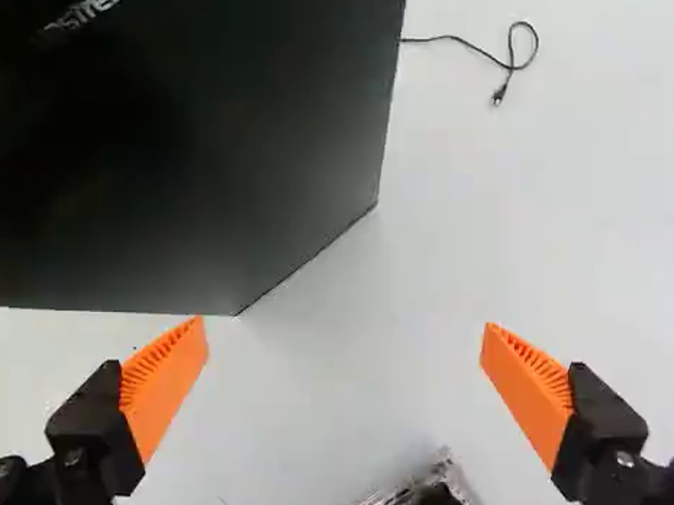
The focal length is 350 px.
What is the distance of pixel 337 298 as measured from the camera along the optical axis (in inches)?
33.50

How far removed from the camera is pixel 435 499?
26.50 inches

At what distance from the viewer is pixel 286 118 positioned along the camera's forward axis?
1.209 feet

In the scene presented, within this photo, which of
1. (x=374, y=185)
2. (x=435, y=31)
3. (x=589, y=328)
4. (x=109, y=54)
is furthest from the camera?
(x=435, y=31)

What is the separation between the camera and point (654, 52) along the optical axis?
3.191 ft

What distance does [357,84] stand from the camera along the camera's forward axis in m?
0.394

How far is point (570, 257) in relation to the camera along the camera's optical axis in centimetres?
87.5

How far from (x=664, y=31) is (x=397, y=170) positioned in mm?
922

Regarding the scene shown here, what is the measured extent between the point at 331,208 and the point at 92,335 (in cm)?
67.1

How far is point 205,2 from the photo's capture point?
22.2 centimetres

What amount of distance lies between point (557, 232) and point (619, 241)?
16.2 cm

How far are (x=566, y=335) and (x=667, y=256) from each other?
0.352 metres

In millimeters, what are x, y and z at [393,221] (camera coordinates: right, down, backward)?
(150, -81, -903)

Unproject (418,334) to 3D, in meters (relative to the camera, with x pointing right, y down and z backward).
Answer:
(0.199, 0.198, -0.834)

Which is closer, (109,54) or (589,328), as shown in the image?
(109,54)

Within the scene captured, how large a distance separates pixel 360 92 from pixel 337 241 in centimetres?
49.9

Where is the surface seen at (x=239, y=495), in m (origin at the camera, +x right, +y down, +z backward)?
(-0.217, 0.548, -0.782)

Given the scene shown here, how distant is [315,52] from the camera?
1.035 ft

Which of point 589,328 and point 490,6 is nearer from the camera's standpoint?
point 589,328

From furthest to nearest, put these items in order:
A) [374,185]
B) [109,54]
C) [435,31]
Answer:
[435,31], [374,185], [109,54]

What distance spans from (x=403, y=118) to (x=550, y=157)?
0.414 metres

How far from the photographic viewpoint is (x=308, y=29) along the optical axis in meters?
0.289
